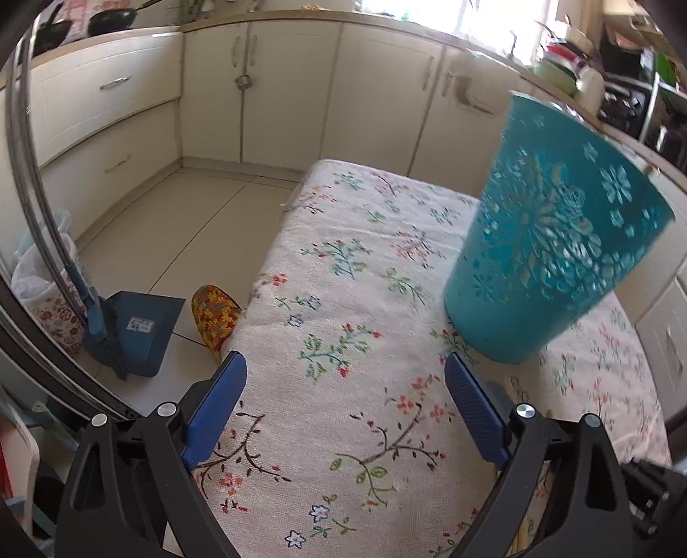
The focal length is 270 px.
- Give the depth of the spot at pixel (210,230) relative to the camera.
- 858 mm
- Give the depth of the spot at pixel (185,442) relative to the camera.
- 58 mm
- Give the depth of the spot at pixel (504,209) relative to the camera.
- 126 mm
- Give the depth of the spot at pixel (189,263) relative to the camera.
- 738 mm
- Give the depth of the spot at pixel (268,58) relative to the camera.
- 749 mm
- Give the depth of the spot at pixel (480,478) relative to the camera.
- 107 mm
